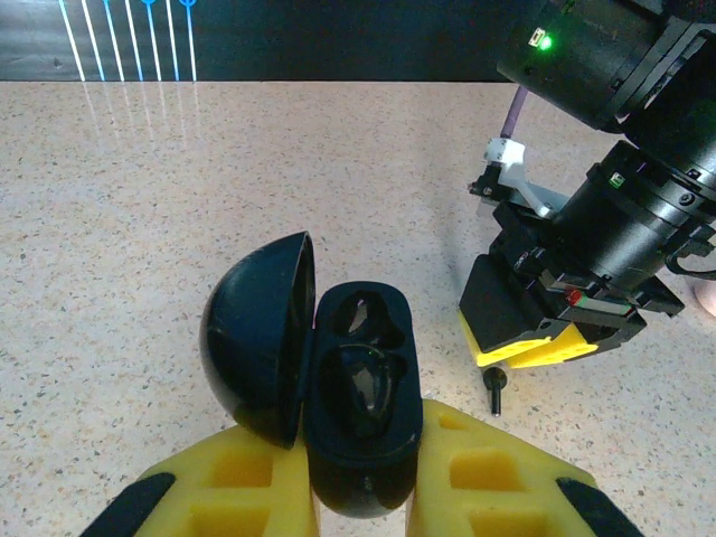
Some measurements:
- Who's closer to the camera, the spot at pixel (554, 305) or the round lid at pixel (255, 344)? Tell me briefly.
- Should be the round lid at pixel (255, 344).
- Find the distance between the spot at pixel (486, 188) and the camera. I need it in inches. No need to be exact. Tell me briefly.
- 11 inches from the camera.
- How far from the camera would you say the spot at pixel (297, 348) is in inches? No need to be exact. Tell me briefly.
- Its depth is about 3 inches.
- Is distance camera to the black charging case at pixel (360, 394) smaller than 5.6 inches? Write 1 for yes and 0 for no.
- 1
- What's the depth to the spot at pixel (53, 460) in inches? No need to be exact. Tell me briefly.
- It's 9 inches away.
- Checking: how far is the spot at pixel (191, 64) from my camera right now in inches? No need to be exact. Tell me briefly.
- 19 inches from the camera.
